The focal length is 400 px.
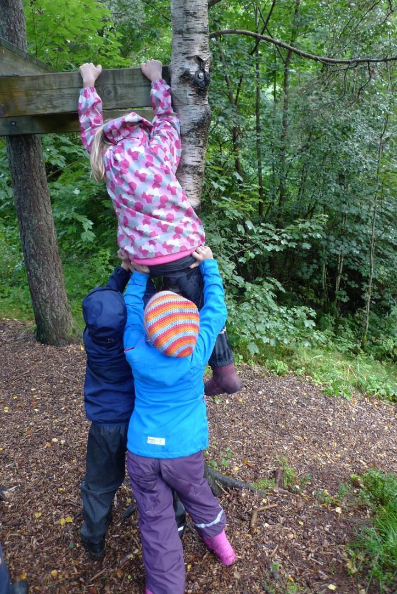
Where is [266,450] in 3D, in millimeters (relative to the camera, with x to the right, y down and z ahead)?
(557, 1264, 3270)

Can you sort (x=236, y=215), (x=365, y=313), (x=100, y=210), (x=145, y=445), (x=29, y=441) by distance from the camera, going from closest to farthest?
(x=145, y=445) → (x=29, y=441) → (x=236, y=215) → (x=100, y=210) → (x=365, y=313)

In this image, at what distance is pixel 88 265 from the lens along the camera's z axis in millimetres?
6039

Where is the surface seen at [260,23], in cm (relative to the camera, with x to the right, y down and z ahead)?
(133, -584, 847)

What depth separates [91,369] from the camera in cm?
216

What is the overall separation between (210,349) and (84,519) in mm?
1304

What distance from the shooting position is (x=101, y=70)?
2318 millimetres

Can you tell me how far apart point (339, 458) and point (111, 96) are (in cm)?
323

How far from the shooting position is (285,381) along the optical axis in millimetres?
4676

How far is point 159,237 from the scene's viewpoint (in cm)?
206

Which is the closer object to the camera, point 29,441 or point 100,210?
point 29,441

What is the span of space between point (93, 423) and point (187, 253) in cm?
107

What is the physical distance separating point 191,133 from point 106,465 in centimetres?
193

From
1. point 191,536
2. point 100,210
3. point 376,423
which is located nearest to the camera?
point 191,536

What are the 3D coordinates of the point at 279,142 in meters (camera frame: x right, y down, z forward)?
(1.64, -3.11, 7.98)

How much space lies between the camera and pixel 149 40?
7953 mm

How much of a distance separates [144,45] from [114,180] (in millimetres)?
8314

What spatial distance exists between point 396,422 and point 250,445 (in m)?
2.04

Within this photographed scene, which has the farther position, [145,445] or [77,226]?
[77,226]

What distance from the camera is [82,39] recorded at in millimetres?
5031

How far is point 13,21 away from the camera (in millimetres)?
3848

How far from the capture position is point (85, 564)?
2.25 metres

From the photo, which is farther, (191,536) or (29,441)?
(29,441)
